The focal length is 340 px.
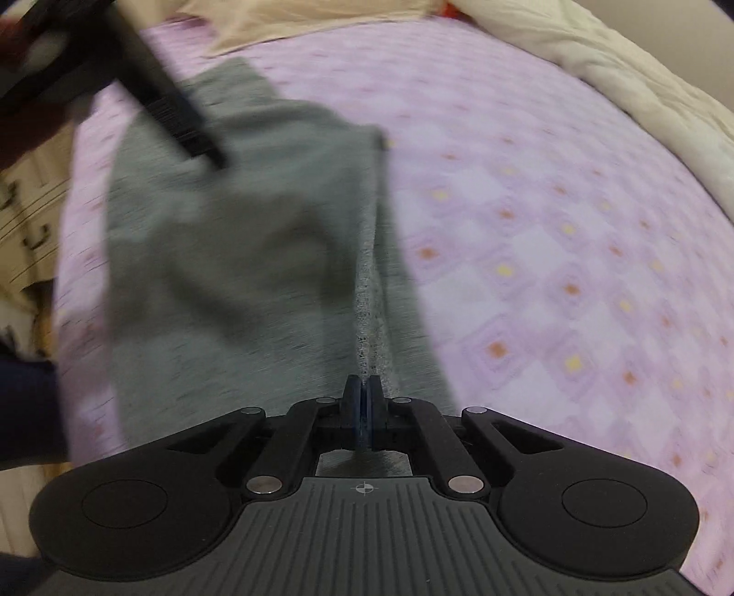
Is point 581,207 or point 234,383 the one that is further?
point 581,207

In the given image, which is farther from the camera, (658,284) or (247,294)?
(658,284)

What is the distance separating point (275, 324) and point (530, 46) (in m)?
0.792

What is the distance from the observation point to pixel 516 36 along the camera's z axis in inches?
20.80

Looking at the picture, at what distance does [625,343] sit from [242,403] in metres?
0.247

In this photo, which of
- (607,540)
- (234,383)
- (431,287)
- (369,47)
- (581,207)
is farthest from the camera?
(369,47)

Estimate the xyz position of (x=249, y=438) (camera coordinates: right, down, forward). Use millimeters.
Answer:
(-28, 31, 81)

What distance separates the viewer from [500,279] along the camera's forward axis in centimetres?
22.0

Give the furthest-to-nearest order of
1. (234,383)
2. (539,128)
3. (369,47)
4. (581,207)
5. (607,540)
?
(369,47), (539,128), (581,207), (234,383), (607,540)

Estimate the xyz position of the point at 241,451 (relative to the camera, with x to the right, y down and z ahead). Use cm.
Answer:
(-2.8, 3.2, 7.5)

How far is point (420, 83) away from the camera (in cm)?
38.6

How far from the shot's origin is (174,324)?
17.5 cm

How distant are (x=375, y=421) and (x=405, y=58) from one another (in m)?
0.558

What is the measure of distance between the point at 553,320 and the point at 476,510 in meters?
0.189

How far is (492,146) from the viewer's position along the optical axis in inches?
12.04

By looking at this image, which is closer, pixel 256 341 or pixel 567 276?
pixel 256 341

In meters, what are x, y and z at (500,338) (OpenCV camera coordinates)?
(0.084, 0.015, 0.198)

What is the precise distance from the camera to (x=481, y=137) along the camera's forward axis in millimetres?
314

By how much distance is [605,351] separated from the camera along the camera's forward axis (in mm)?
193

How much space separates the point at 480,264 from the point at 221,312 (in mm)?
167

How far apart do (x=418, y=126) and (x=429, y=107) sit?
0.186 ft

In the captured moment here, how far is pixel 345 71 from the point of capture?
0.403 metres

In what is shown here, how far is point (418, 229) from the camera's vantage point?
24.0cm
